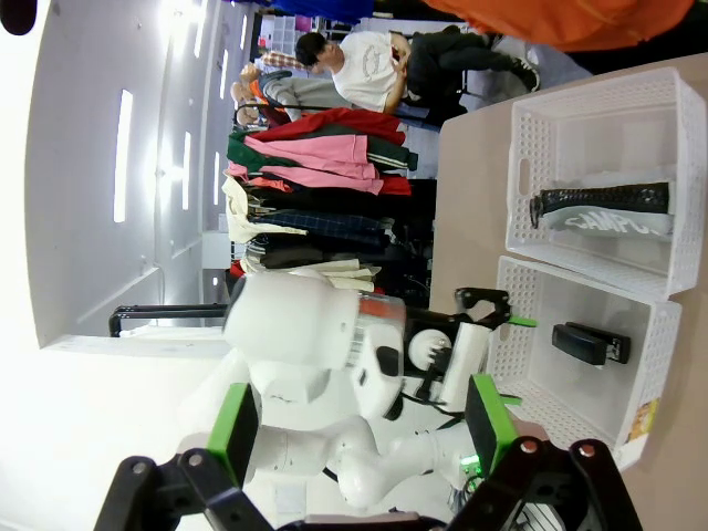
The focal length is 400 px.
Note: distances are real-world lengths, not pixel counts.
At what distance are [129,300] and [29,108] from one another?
6.382 ft

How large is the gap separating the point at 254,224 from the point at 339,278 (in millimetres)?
505

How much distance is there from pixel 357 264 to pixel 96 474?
1.89 m

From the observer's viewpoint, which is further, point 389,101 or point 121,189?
point 121,189

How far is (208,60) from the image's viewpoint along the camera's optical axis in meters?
4.91

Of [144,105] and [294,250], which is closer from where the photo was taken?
[294,250]

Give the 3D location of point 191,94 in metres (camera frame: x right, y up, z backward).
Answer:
(-2.161, 2.318, -4.551)

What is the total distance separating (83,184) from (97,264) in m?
0.60

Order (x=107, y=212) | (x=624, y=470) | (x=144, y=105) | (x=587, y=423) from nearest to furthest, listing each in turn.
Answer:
(x=624, y=470) < (x=587, y=423) < (x=107, y=212) < (x=144, y=105)

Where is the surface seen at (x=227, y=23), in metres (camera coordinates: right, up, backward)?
(-1.995, 3.793, -5.062)

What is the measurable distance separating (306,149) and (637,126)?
1.54m

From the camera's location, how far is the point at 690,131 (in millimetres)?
262

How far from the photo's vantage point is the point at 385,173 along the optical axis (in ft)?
6.22

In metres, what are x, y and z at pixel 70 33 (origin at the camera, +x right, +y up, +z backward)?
(-1.778, 1.477, -1.685)

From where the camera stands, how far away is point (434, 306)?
992 mm

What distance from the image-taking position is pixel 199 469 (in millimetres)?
88

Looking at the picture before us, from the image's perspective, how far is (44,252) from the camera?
5.786 ft

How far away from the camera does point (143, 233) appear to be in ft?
11.18

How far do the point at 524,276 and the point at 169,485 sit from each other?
22.29 inches

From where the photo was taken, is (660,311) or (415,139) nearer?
(660,311)

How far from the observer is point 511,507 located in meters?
0.07

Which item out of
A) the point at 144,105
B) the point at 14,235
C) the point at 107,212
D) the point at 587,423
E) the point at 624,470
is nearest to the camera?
the point at 624,470

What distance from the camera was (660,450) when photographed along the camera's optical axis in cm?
31.9
